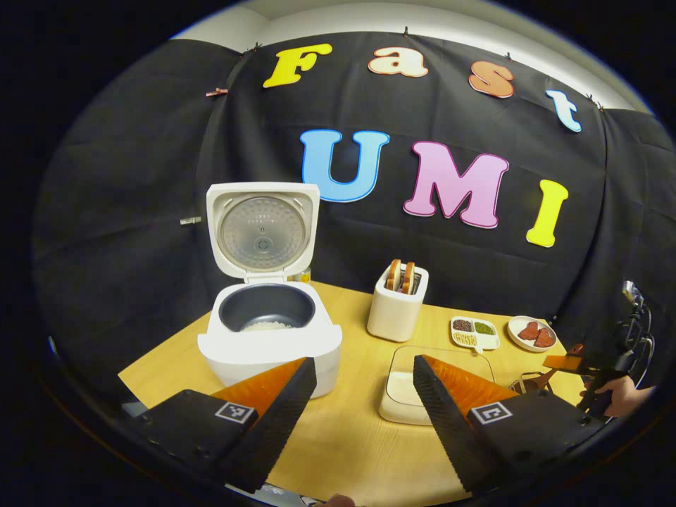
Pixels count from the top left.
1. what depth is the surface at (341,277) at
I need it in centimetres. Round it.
87 centimetres.
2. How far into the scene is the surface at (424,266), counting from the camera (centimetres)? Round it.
77 centimetres.
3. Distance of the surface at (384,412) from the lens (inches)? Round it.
12 inches.
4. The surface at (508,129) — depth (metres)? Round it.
0.51 metres.
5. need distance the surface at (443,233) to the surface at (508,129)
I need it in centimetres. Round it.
53 centimetres.
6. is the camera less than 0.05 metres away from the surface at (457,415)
Nope.
